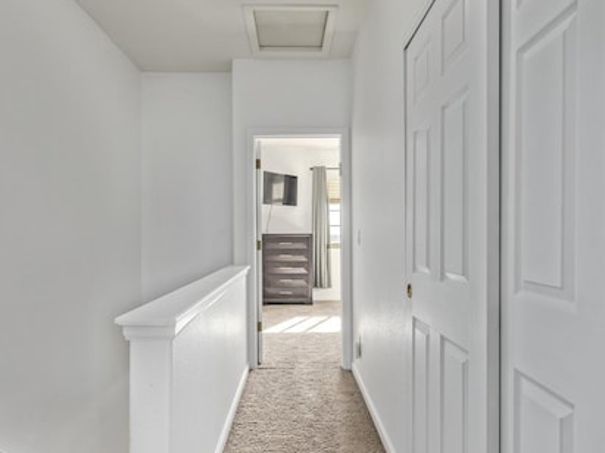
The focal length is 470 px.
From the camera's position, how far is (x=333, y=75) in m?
3.86

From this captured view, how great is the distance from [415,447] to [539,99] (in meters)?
1.41

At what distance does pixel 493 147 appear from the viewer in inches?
44.7

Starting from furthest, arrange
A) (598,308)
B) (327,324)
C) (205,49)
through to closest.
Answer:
(327,324) > (205,49) > (598,308)

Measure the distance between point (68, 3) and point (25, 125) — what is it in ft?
3.15

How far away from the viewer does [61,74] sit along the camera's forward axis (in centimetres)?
282

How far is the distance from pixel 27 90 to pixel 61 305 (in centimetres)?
124

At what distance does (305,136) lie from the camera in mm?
3810

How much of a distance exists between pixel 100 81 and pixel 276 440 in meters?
2.75

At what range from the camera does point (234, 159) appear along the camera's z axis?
3.88 metres

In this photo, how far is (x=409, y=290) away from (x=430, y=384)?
0.39 meters

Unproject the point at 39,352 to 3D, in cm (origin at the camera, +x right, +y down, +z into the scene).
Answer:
(-145, 69, 251)

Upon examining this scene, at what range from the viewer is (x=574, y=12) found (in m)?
0.83

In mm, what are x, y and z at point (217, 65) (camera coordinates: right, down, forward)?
(-746, -1398, 4063)

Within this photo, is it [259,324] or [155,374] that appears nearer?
[155,374]

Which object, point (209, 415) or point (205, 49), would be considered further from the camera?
point (205, 49)

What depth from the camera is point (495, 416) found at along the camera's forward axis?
113cm

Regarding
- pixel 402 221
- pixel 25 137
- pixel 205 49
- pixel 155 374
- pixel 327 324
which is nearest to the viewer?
pixel 155 374

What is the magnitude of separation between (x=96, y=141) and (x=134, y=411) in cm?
254

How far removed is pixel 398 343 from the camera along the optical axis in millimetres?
2153

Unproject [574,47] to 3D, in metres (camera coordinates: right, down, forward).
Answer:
(0.48, -0.31, 0.83)

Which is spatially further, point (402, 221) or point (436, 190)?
point (402, 221)

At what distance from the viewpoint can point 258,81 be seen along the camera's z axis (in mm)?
3864
